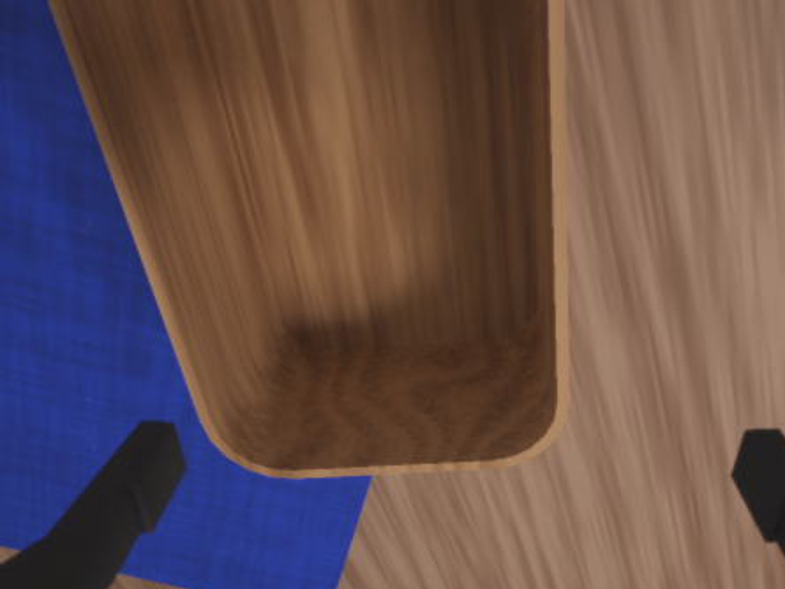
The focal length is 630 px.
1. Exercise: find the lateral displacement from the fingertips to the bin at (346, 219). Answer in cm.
Left 4.2 centimetres
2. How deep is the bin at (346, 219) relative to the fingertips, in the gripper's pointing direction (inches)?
5.6 inches
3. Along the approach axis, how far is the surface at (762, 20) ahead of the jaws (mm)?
146 millimetres
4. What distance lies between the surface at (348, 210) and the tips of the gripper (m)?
0.148 metres
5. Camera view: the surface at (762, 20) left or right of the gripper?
Right
